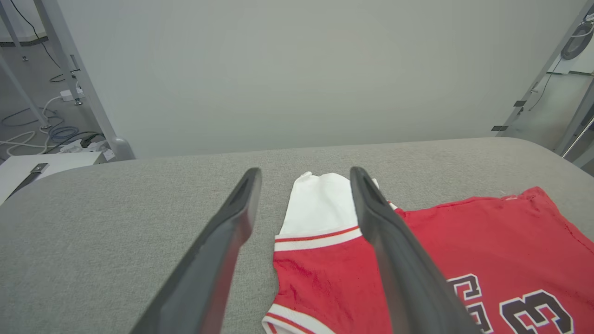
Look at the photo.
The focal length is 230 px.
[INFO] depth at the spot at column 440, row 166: 0.403 m
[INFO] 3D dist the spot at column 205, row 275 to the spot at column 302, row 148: 0.373 m
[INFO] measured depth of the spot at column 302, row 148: 0.429 m
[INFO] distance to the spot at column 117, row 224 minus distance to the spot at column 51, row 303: 0.071 m
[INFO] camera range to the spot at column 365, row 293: 0.219 m
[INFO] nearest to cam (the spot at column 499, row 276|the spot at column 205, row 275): The spot at column 205, row 275
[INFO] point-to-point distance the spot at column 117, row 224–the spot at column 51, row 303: 0.092 m
